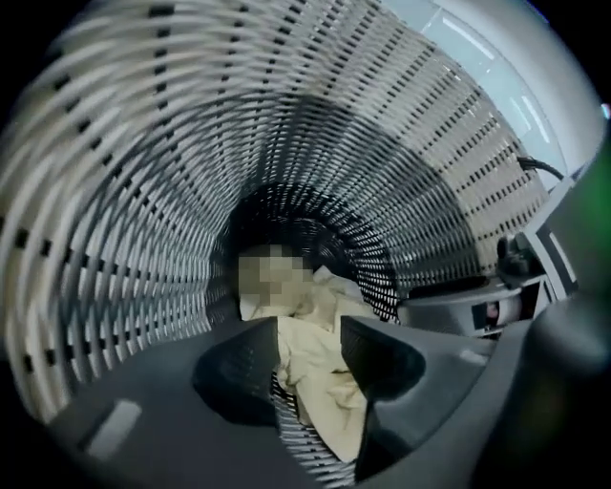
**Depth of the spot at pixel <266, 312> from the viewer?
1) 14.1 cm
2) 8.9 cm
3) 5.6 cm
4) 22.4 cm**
4) 22.4 cm

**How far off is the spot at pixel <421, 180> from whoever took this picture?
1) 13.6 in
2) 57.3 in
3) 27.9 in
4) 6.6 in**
4) 6.6 in

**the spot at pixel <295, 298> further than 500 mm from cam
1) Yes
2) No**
2) No

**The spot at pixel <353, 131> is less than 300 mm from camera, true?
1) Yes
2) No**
1) Yes

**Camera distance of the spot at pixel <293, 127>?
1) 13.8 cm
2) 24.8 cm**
1) 13.8 cm

